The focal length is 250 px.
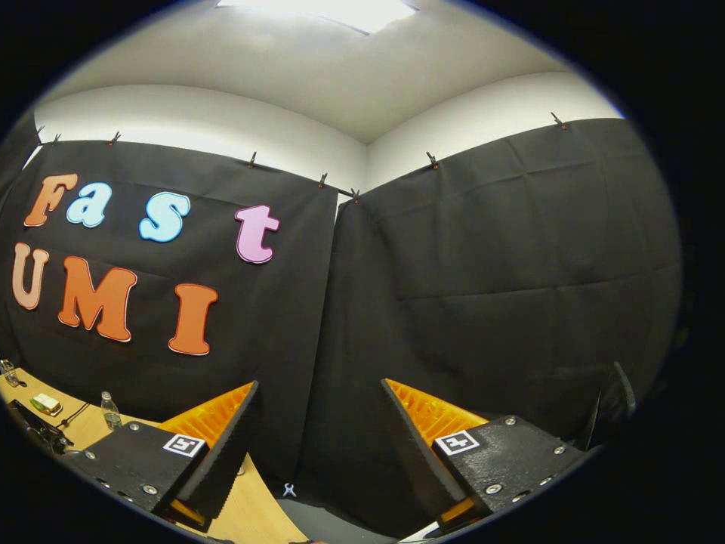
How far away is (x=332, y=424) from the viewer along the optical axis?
0.728m

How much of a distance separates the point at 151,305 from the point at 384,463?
37.20 inches

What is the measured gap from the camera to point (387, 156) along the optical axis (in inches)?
67.85

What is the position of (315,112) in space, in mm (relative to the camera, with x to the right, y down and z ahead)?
(-315, -1637, 1771)

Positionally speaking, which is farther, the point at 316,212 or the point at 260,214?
the point at 316,212

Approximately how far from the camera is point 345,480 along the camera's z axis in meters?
0.570

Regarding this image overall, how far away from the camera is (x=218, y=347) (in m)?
0.713

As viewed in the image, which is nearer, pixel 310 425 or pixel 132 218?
pixel 132 218

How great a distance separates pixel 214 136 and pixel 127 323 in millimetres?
1565

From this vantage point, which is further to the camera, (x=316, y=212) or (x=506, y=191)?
(x=316, y=212)

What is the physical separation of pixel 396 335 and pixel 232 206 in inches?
29.80

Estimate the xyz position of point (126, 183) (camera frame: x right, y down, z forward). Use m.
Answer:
(-0.826, -0.417, 0.543)

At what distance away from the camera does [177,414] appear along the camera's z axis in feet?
1.782

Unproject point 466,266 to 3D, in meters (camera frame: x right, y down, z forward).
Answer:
(0.278, -0.023, 0.622)

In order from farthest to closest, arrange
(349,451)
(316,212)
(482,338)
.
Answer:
(316,212) > (349,451) > (482,338)

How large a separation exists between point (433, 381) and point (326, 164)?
184.3cm

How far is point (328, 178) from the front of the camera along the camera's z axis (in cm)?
117.3

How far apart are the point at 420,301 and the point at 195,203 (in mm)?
835

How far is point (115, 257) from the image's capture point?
0.506m

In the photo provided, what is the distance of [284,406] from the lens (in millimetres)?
770

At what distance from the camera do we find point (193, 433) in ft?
0.203

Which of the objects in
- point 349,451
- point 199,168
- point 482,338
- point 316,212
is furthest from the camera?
point 316,212

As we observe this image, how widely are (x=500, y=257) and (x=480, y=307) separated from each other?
147 mm
